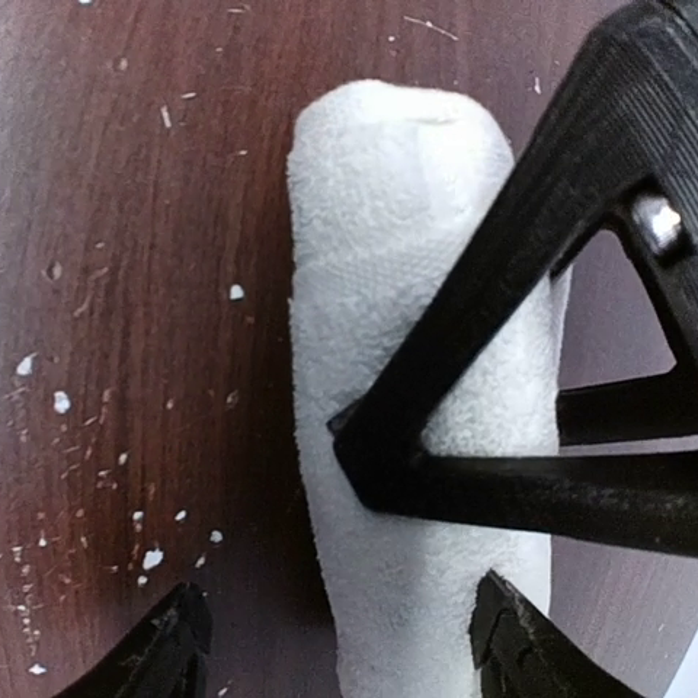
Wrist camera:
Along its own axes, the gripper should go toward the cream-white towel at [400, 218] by zero inches right and three inches up.
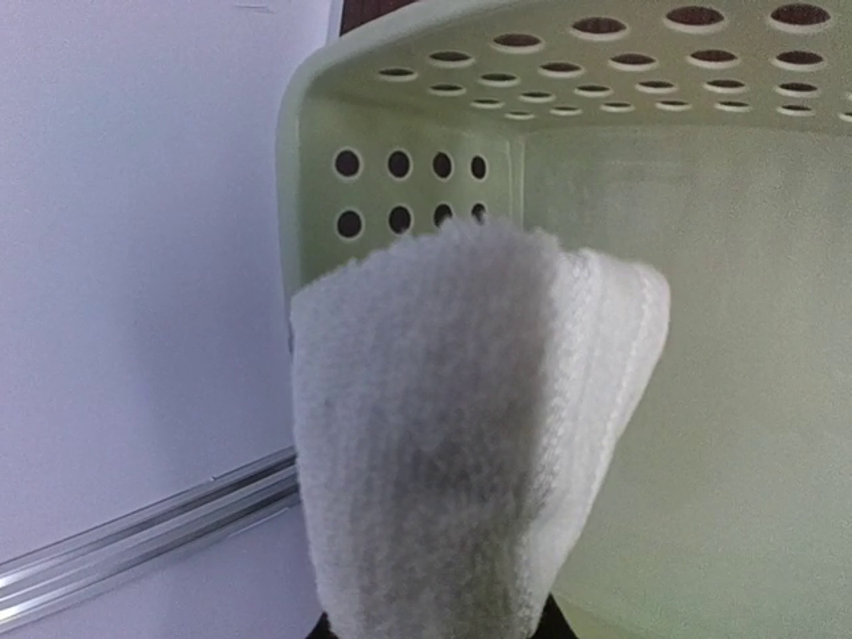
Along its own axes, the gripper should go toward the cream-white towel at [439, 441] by zero inches left and two inches up.
